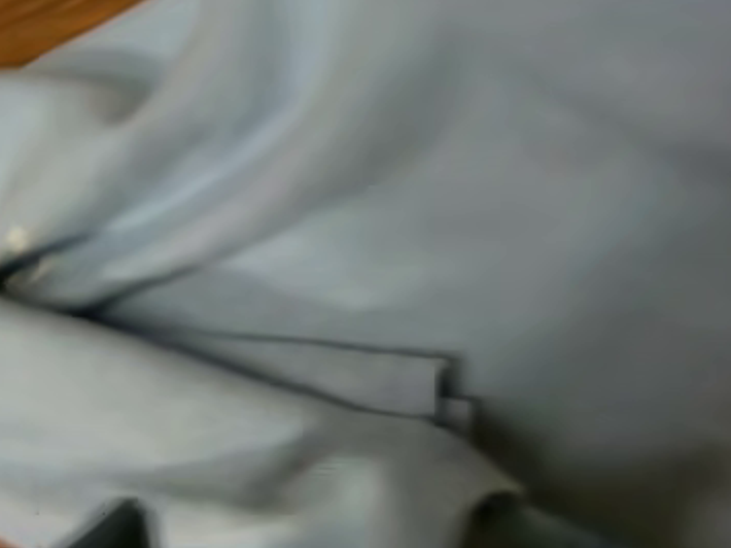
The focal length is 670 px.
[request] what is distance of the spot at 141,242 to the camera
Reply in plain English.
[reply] Measured from the camera, the spot at 141,242 is 6.5in away.
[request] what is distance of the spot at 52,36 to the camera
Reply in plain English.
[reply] Measured from the camera, the spot at 52,36 is 6.9in away.
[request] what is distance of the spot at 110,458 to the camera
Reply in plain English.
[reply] Measured from the camera, the spot at 110,458 is 6.4in away.
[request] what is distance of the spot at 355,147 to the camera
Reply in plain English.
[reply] Measured from the camera, the spot at 355,147 is 5.4in away.
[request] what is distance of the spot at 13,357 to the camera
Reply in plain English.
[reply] Measured from the camera, the spot at 13,357 is 6.8in away.
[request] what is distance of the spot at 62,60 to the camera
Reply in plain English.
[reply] Measured from the camera, the spot at 62,60 is 6.9in away.
